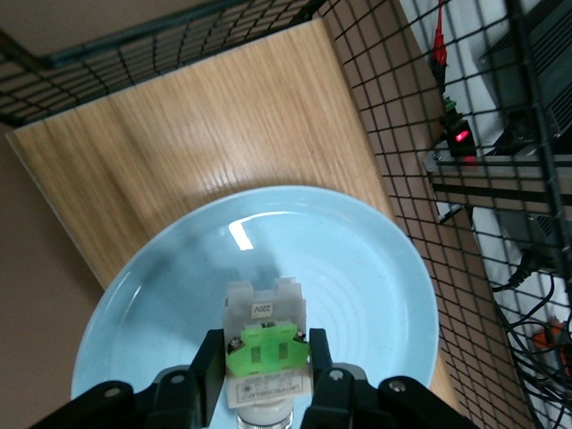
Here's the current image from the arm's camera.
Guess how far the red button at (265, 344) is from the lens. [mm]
Around 148 mm.
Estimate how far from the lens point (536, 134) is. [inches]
Roughly 4.3 in.
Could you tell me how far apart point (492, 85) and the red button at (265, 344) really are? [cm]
roughly 41.6 cm
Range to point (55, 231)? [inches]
Estimated at 11.3 in.
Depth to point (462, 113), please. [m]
Somewhere near 0.384 m.
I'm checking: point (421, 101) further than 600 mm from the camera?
No.
